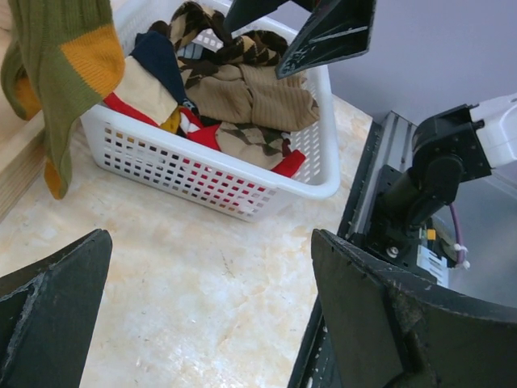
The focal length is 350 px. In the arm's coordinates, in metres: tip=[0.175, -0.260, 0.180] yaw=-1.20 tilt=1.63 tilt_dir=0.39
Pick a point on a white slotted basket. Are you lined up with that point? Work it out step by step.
White slotted basket: at (138, 151)
Spot straight below the gripper: (145, 364)
Offset right in the image ≈ -0.038 m
Offset up in the image ≈ 0.156 m
Image right, in the arm's axes = (cos(yaw), sin(yaw)) = (cos(-1.20), sin(-1.20)) = (0.362, -0.932)
Image up, in the arm's axes = (-sin(yaw), cos(yaw)) = (0.932, 0.362)
Move = offset right · image right + offset up · image up = -0.038 · (0.362, -0.932) + 0.156 · (0.932, 0.362) = (0.132, 0.092) m
Goal = tip + move = (0.175, -0.260) + (0.132, 0.092) = (0.307, -0.168) m
Length of the move = √(0.132² + 0.092²) = 0.161 m
Lined up (within 0.02 m)? 0.161 ≥ 0.02, so no
